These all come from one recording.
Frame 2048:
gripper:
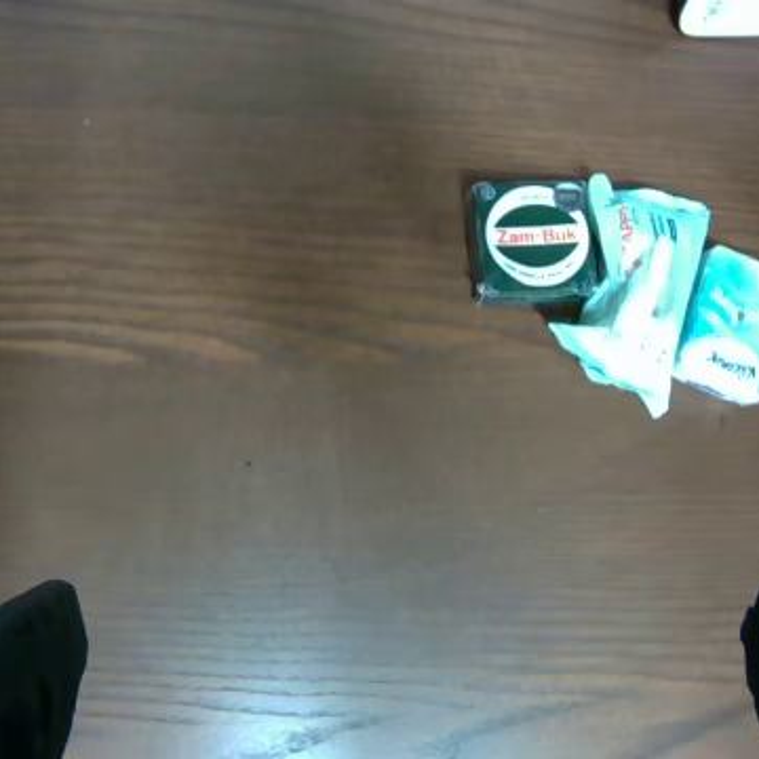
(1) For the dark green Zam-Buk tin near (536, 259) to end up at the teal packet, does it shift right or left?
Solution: right
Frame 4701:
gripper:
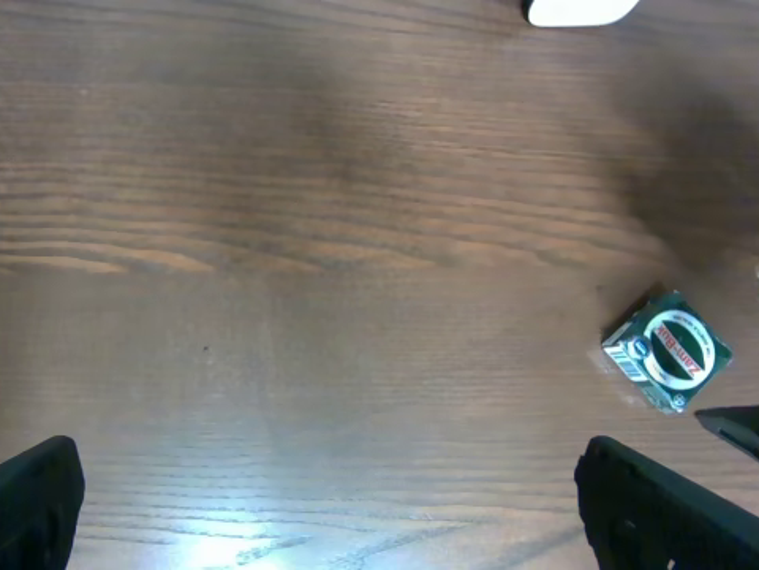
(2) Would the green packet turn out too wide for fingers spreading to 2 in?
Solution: yes
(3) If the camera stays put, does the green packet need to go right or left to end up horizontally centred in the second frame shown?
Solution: left
